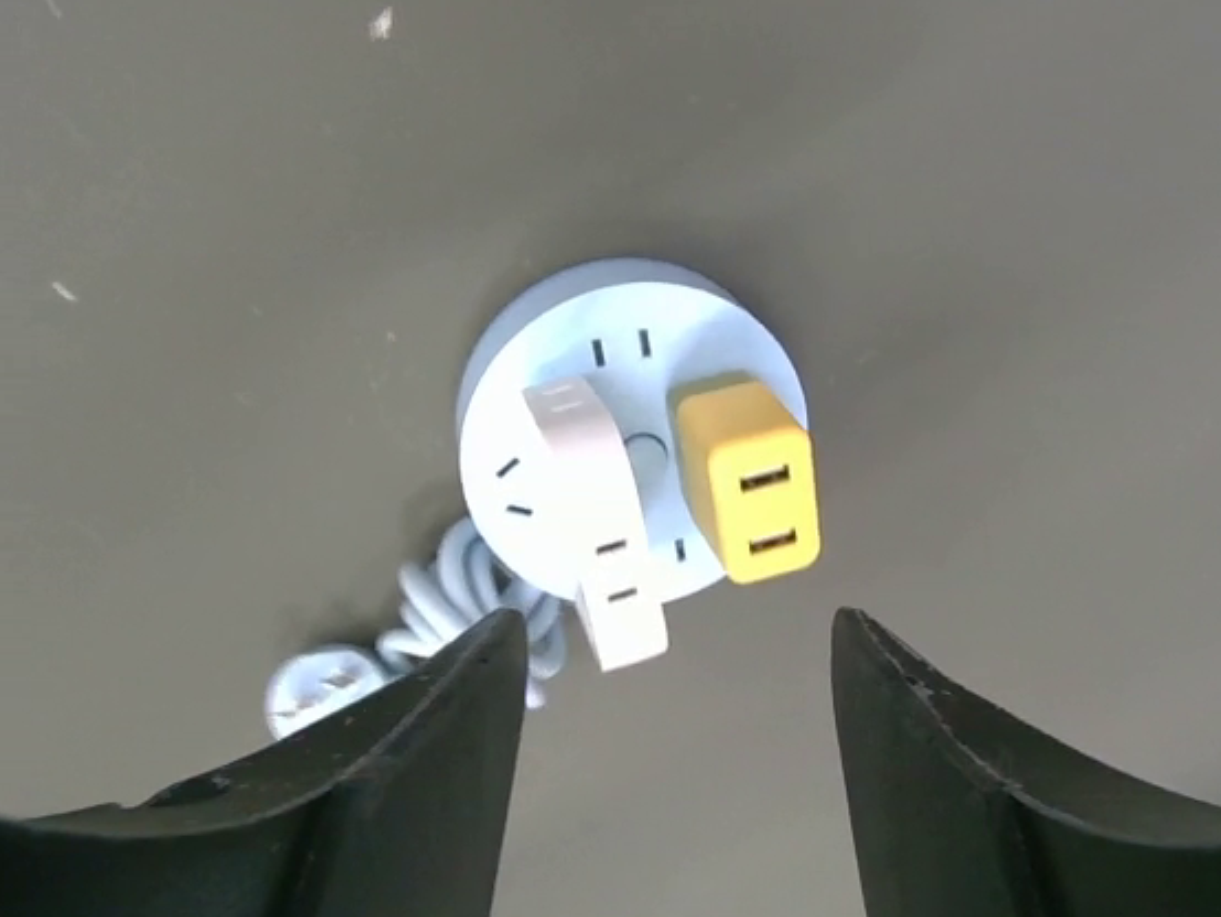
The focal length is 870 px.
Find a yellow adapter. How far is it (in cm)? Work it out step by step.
Pixel: (748, 455)
Opposite edges: (732, 377), (767, 577)
Size in pixels = sqrt((767 - 732)^2 + (577 - 377)^2) = 203 px
Actual size: about 5.2 cm
Depth = focal length * actual size / size in pixels = 870 * 5.2 / 203 = 22.3 cm
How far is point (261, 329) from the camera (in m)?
0.235
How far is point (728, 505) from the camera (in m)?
0.207
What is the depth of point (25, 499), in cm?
24.4
